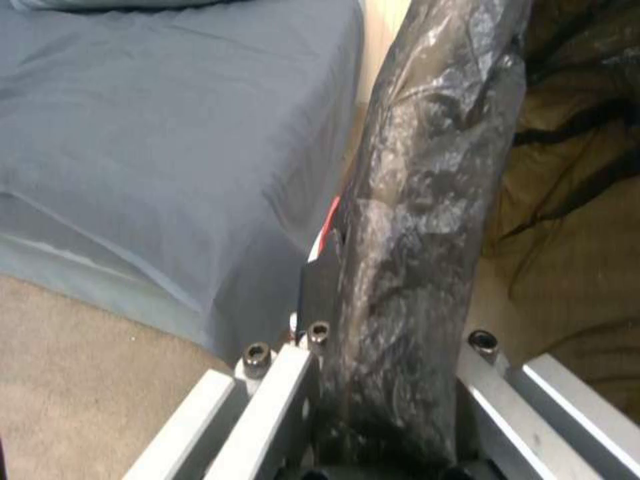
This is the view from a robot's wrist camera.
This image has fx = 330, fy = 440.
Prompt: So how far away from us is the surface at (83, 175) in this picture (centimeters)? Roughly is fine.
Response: Depth: 37 cm.

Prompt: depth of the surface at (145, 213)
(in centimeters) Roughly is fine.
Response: 35 cm from the camera.

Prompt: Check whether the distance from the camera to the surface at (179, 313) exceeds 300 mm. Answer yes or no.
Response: yes

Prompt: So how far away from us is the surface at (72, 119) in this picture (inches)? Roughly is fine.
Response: Close to 17 in.

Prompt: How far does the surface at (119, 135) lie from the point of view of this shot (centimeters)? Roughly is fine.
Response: 42 cm.

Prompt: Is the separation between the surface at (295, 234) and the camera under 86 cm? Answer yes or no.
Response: yes

